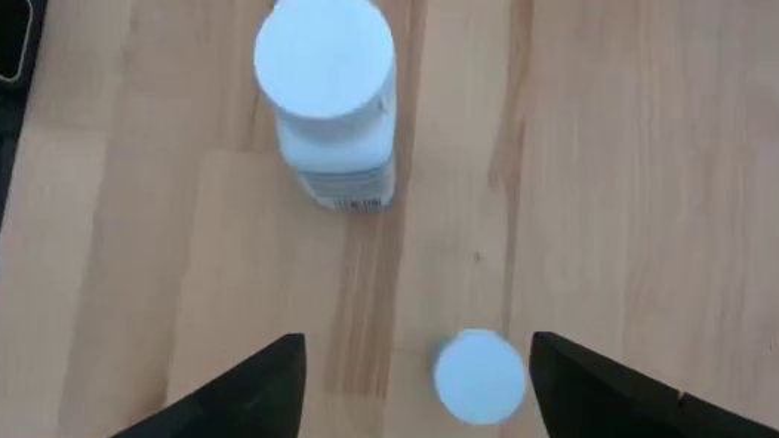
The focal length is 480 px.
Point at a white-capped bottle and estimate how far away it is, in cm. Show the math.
Location: (325, 51)
Opposite edges: (271, 105), (396, 105)
Size in the image = 396 - 271 = 125 px
Actual size ≈ 3.7 cm
Distance from the camera = focal length · actual size / size in the image = 480 · 3.7 / 125 = 14.2 cm
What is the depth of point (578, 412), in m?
0.09
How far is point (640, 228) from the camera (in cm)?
19.9
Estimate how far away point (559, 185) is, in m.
0.20
